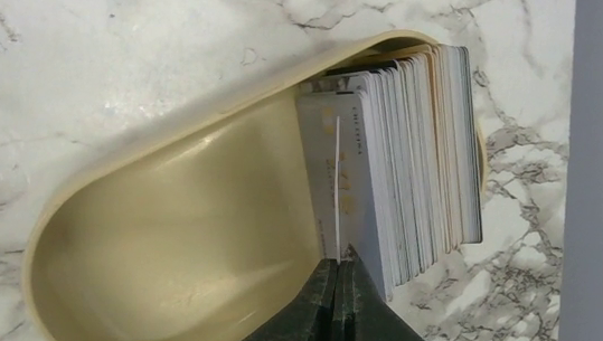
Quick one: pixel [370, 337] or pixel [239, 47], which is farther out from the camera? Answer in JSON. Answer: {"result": "pixel [239, 47]"}
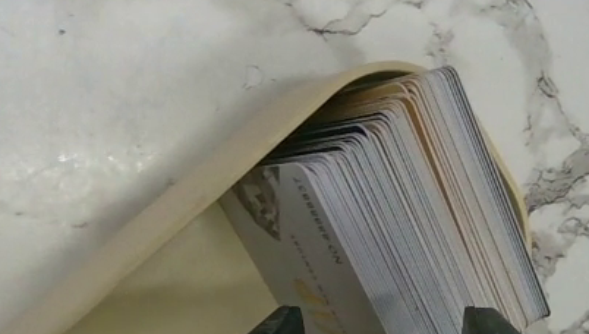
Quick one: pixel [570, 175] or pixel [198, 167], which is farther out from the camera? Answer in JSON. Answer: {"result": "pixel [570, 175]"}
